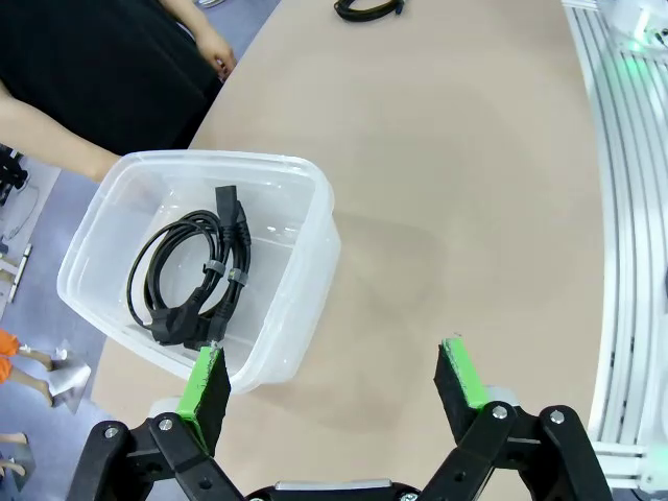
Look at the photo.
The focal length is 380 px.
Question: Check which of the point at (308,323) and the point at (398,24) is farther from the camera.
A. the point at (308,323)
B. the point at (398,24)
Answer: B

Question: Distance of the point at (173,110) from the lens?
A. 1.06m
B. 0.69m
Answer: B

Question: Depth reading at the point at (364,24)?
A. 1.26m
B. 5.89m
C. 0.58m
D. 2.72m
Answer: C

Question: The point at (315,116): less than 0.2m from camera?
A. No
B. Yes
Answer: A

